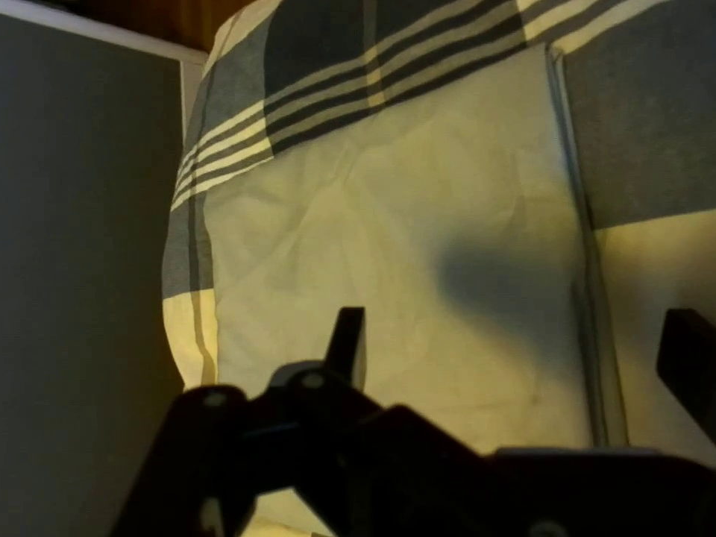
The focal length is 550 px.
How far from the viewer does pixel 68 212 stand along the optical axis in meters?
1.35

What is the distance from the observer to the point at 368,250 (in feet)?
0.77

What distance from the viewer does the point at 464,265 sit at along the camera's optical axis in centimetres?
19.7

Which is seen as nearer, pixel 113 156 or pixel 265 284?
pixel 265 284

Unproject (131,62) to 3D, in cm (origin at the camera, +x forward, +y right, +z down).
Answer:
(145.4, -57.2, -52.5)

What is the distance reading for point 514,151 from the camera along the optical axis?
0.18 meters

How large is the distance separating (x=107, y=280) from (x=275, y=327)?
1270 millimetres

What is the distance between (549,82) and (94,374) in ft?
4.71

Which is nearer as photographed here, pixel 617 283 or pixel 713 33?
pixel 713 33

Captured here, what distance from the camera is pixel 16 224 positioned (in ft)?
4.19

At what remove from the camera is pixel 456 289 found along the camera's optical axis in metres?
0.20

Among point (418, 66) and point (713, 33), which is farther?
point (418, 66)

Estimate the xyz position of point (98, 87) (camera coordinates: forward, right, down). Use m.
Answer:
(1.397, -0.626, -0.440)

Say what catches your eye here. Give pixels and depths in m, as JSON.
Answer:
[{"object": "folded rectangular grey cloth", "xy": [402, 253], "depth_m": 0.220}]

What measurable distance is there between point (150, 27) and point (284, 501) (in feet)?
6.28

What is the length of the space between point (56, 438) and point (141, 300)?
368 millimetres

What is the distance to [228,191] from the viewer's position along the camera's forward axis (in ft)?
1.00

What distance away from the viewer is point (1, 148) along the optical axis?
126.0cm
